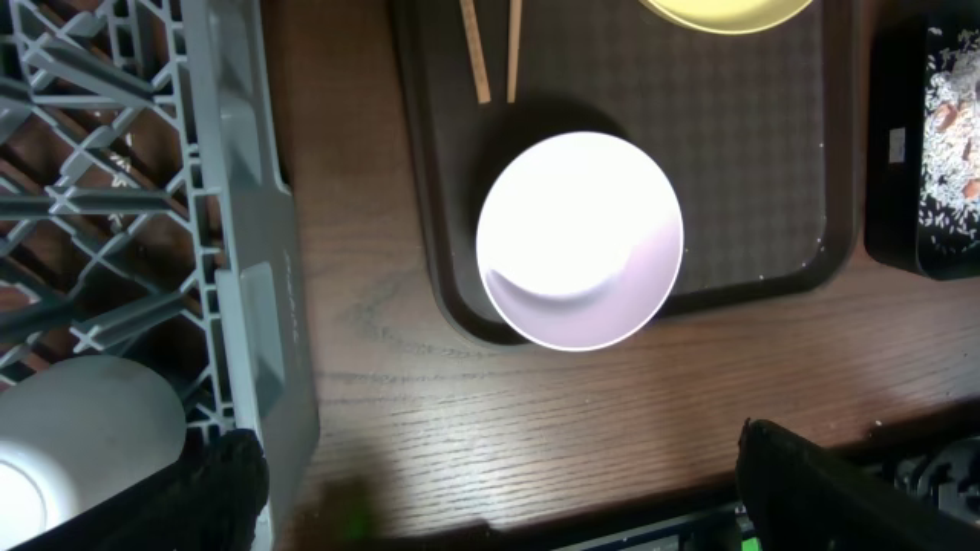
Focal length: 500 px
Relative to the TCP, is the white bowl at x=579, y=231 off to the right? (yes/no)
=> yes
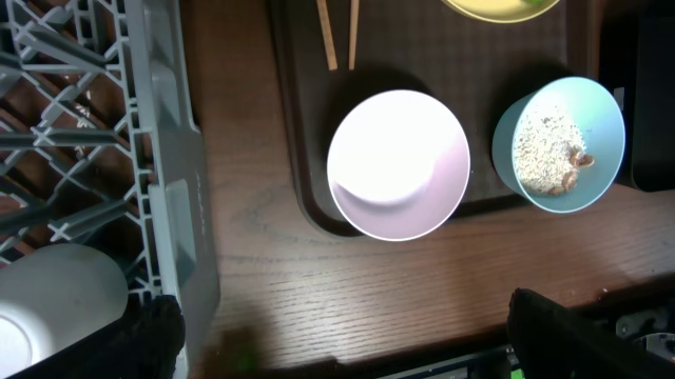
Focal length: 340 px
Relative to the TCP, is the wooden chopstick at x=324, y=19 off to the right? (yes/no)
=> no
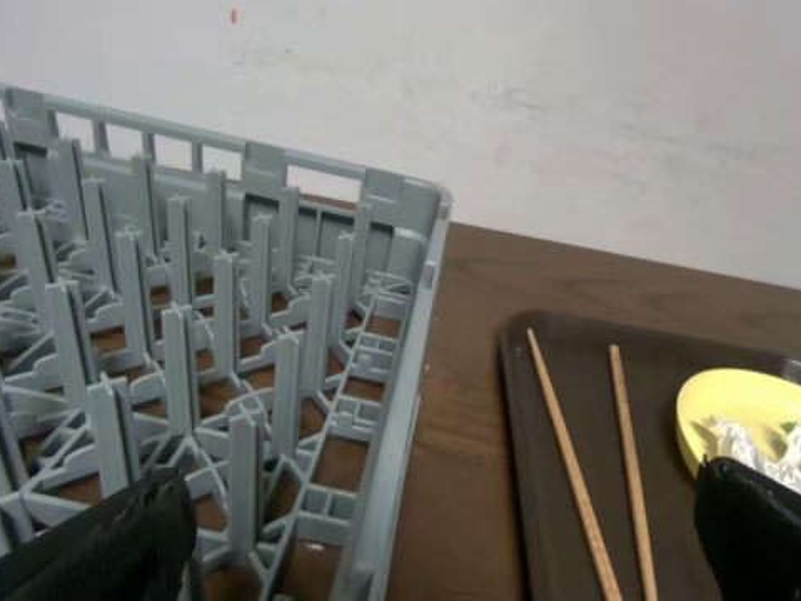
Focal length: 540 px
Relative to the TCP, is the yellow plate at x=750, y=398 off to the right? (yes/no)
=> yes
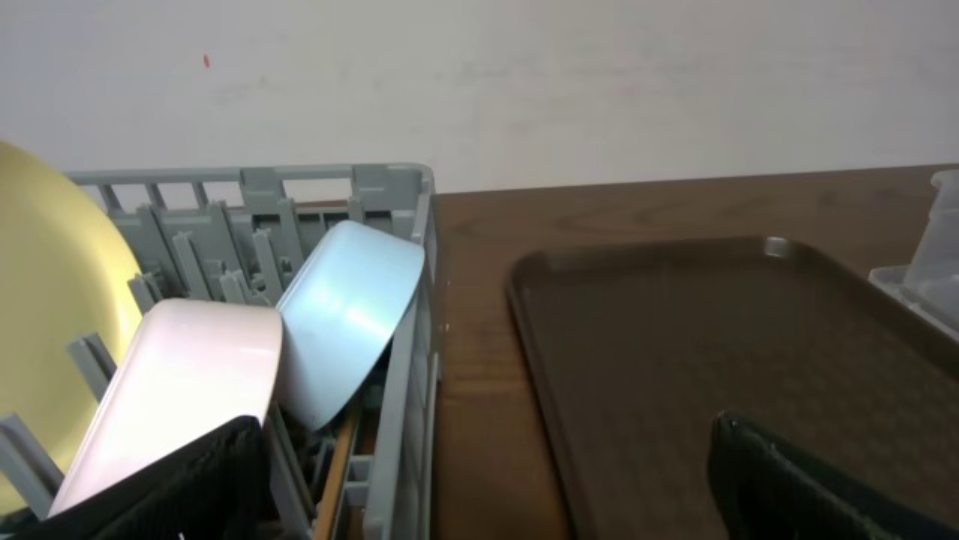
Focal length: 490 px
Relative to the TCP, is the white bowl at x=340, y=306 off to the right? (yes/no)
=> no
